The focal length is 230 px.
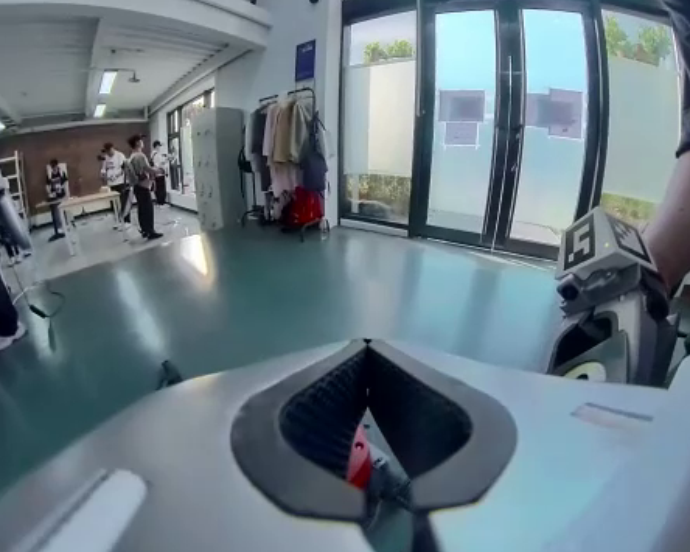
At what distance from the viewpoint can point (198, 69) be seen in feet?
8.596

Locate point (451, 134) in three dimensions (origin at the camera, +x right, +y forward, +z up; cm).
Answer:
(92.3, 166.0, 120.5)

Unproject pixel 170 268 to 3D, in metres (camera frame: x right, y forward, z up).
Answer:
(-1.396, 1.684, 0.009)

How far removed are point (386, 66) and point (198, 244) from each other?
255.3cm

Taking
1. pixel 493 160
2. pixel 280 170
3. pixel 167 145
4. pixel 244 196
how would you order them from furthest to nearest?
pixel 167 145
pixel 244 196
pixel 280 170
pixel 493 160

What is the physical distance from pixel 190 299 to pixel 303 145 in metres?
1.532

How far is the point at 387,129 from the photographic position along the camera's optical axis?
77.05 inches

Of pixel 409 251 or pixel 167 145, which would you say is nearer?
pixel 409 251

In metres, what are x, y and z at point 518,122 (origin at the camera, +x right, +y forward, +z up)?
(1.386, 1.310, 1.175)

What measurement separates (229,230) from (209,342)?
1792mm

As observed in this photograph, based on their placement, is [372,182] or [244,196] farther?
[244,196]

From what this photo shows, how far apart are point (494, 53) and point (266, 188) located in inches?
98.81

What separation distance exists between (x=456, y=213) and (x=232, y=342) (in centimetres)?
199.1

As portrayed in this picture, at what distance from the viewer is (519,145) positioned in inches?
54.73

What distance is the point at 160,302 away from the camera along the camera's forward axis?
128.8cm

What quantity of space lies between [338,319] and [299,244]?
43.53 inches

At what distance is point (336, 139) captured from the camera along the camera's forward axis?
2.193 metres

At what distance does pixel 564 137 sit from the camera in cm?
116.2

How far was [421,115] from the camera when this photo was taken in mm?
1692

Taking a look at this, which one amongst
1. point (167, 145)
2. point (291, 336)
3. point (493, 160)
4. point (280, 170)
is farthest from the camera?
point (167, 145)

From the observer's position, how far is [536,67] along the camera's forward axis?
1011 mm

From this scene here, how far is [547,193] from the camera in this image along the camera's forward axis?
1.438m

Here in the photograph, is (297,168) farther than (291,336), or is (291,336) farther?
(297,168)
